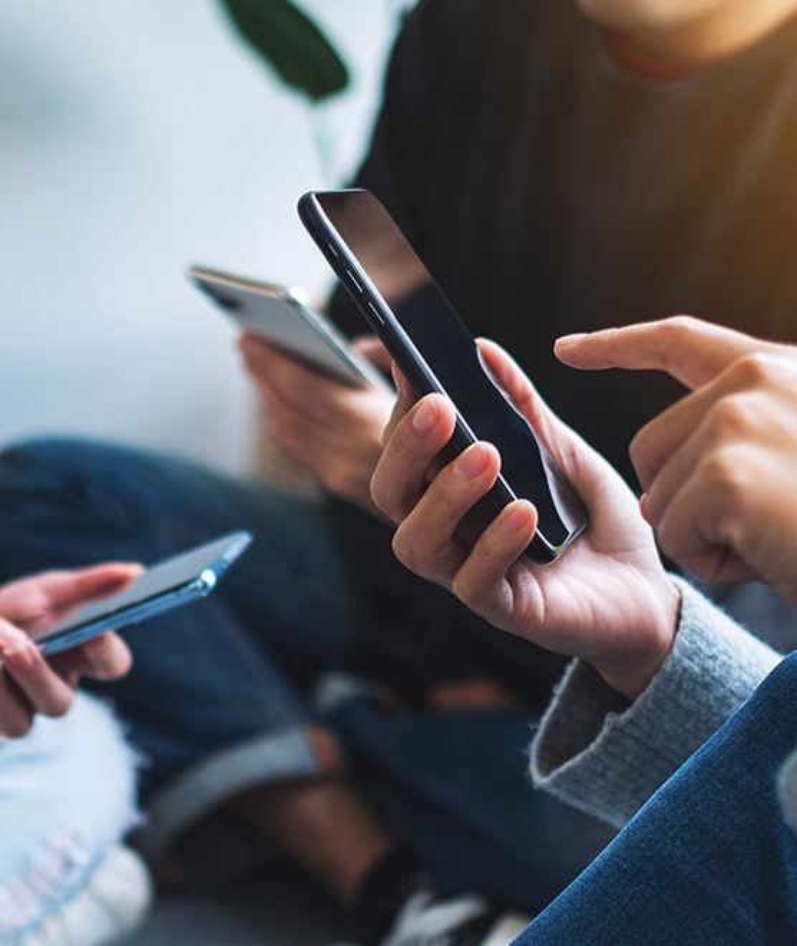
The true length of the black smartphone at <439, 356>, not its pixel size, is 0.135 m.
